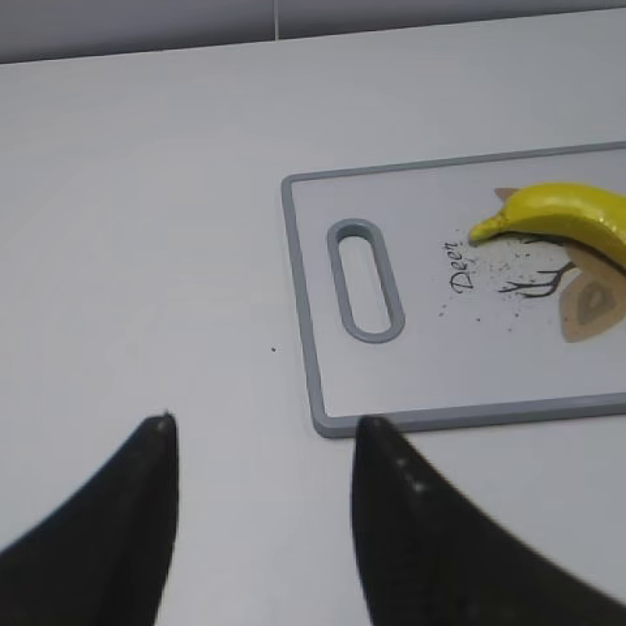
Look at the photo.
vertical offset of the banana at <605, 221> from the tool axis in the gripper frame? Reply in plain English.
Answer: Move the gripper 2.9 cm down.
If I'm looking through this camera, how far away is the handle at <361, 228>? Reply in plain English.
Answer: 47.2 cm, roughly.
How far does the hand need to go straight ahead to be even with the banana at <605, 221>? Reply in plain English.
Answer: Approximately 30.8 cm.
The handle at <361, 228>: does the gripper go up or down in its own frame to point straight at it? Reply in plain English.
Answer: Go down.
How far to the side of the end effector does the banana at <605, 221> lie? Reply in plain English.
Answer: Probably 22.4 cm right.
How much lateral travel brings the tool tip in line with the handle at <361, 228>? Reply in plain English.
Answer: 7.6 cm right.
